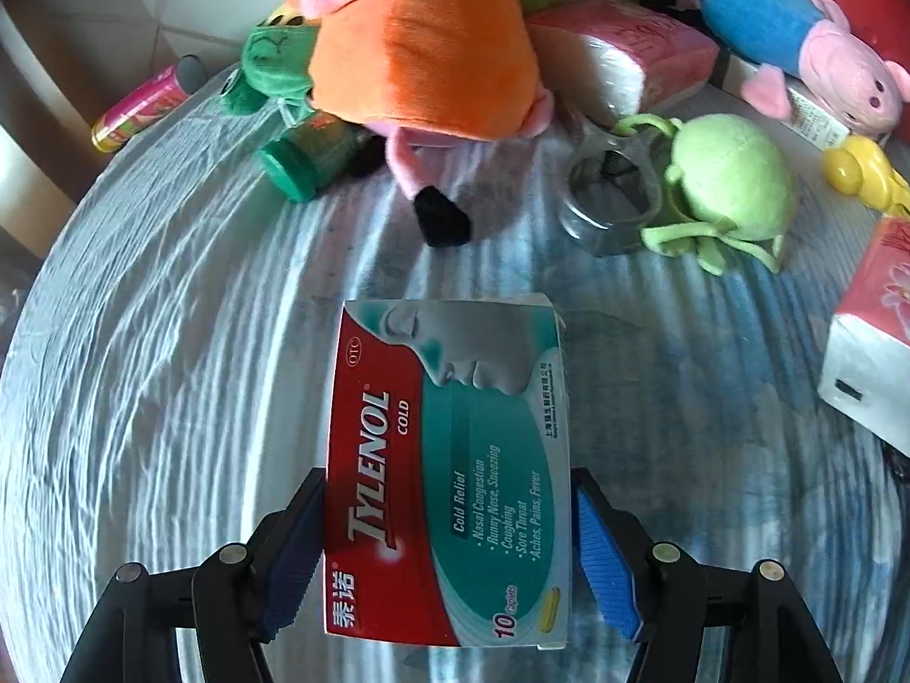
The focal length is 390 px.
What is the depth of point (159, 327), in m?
0.178
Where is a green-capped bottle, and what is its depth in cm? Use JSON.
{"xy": [308, 154], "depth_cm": 16.3}
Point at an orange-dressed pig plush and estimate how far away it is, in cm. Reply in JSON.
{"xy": [426, 43], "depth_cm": 11.7}
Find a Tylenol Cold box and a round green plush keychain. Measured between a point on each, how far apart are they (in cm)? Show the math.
Tylenol Cold box: at (448, 476), depth ~ 10.1 cm
Round green plush keychain: at (734, 190), depth ~ 11.4 cm
Difference in the image plane ~ 15.2 cm
Depth difference = 11.4 - 10.1 = 1.3 cm
Straight-line distance = sqrt(difference in the image plane**2 + depth difference**2) = sqrt(15.2**2 + 1.3**2) = 15.3 cm
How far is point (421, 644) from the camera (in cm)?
8.2
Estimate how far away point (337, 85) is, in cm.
13.9
